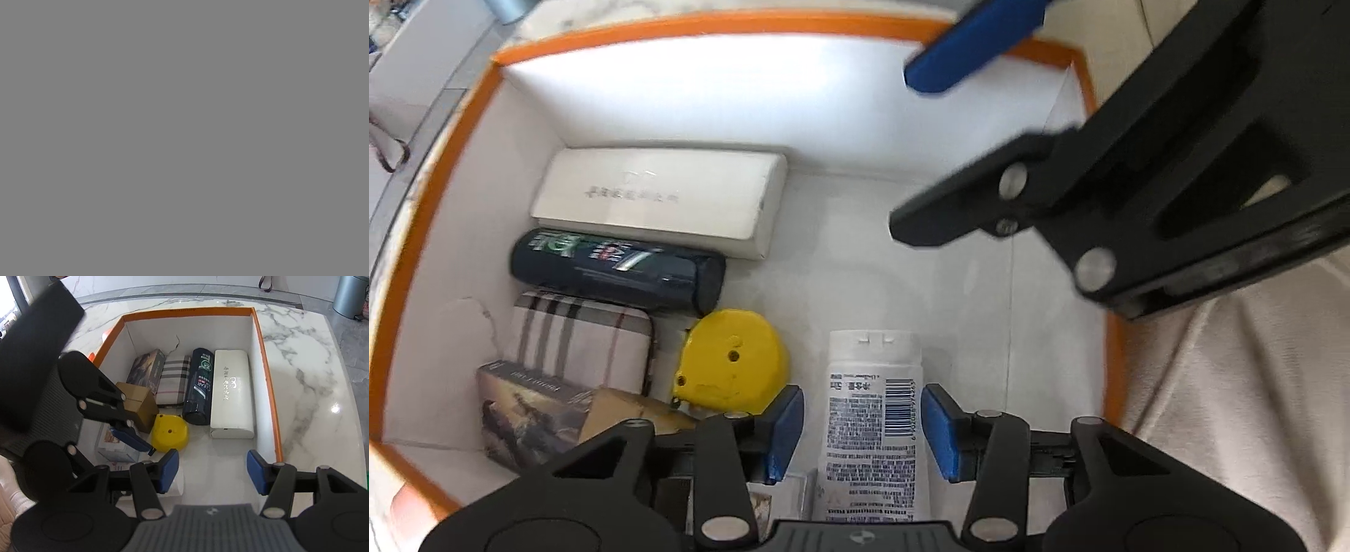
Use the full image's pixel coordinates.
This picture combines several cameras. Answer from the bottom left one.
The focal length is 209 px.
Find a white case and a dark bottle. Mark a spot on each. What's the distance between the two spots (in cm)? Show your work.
White case: at (231, 395), depth ~ 30.0 cm
Dark bottle: at (200, 387), depth ~ 30.5 cm
Gap in the image plane ~ 4.6 cm
Depth gap = 30.5 - 30.0 = 0.5 cm
Distance = sqrt(gap in the image plane**2 + depth gap**2) = sqrt(4.6**2 + 0.5**2) = 4.6 cm
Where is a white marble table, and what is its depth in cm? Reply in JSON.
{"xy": [306, 373], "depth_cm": 36.4}
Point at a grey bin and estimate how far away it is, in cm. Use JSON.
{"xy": [351, 291], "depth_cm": 110.2}
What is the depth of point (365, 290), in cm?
104.1
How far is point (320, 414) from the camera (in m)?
0.310
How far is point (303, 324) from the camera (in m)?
0.466
